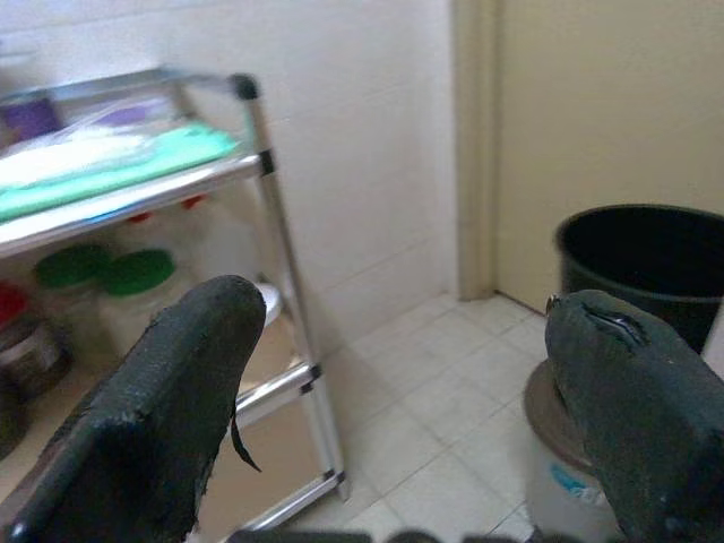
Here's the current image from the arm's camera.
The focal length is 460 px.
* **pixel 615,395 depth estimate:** 7.3 centimeters
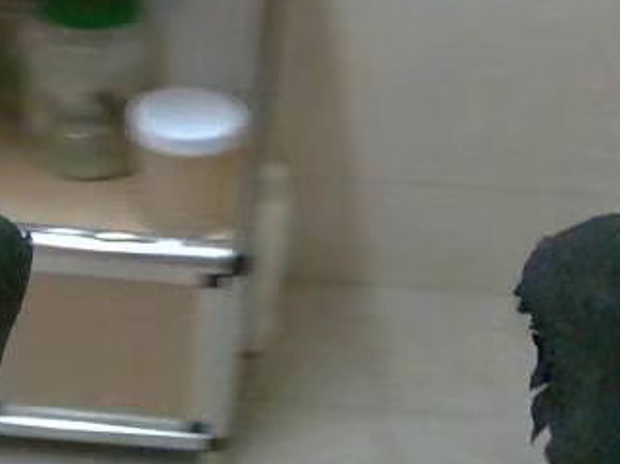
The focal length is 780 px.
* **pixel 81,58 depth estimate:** 76.1 centimeters
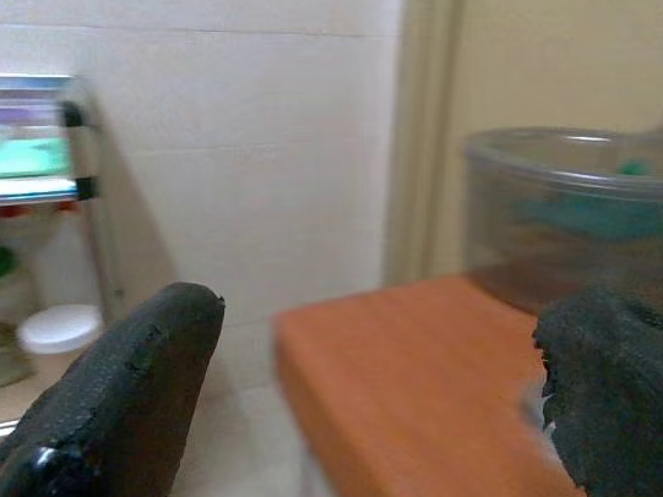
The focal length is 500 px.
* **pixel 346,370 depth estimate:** 21.8 centimeters
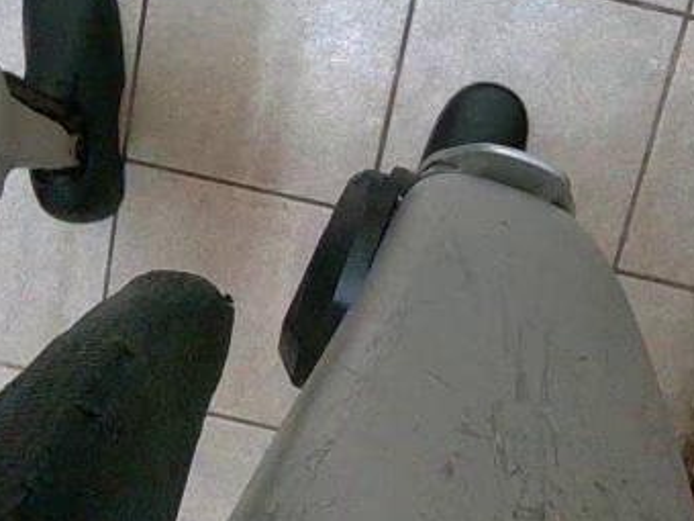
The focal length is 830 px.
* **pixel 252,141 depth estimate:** 61.7 centimeters
